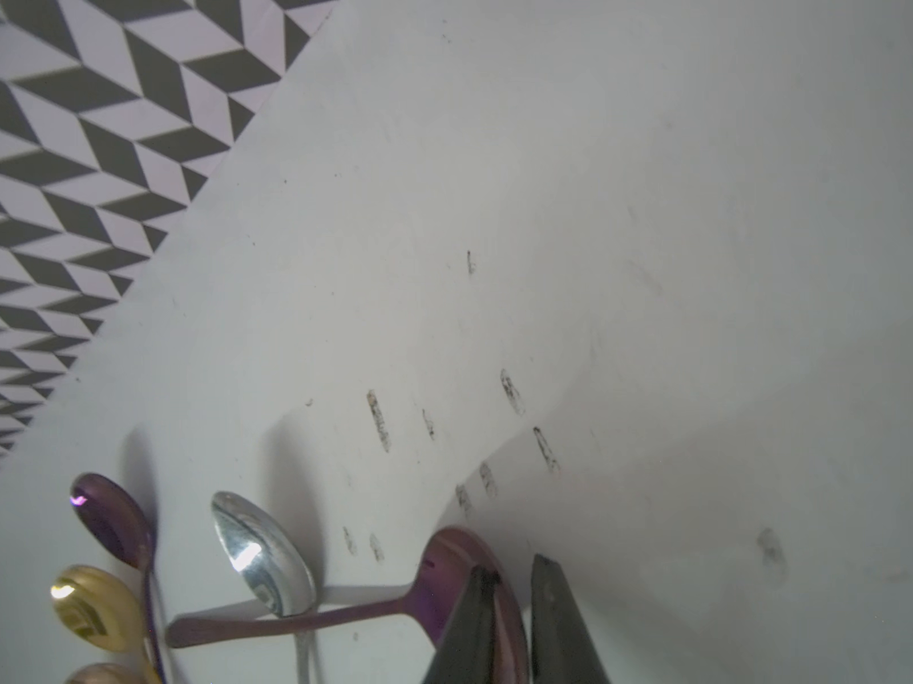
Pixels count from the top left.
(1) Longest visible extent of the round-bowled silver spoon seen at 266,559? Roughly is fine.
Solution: 51 mm
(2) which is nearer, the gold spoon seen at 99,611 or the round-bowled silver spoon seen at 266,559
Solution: The round-bowled silver spoon
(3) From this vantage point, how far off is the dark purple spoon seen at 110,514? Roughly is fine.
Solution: 195 mm
